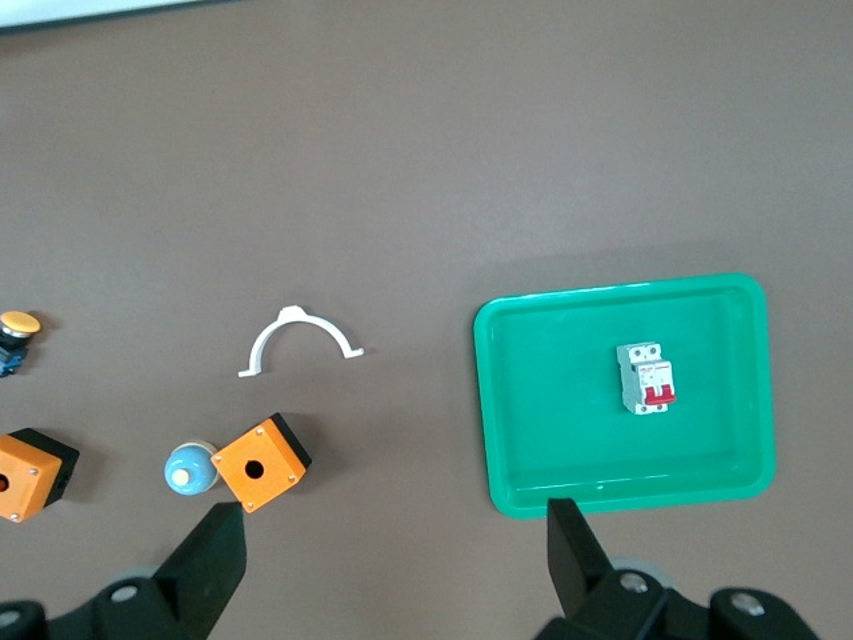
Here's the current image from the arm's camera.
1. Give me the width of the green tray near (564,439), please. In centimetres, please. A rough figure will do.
33 centimetres.
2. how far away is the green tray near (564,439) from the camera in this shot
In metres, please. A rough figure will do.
0.63 metres.
